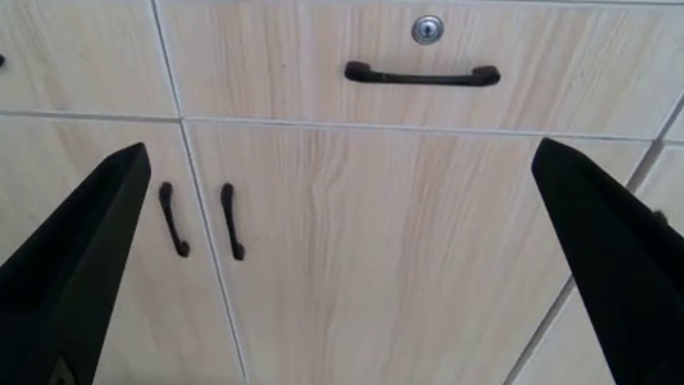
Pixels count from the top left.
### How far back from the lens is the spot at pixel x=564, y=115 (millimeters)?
About 446 millimeters

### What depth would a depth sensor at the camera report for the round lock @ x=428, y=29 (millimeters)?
About 388 millimeters

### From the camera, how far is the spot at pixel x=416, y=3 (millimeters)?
About 372 millimeters

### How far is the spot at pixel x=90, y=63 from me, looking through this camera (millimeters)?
About 408 millimeters

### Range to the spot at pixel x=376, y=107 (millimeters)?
About 441 millimeters

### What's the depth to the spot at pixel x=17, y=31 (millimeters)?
About 386 millimeters

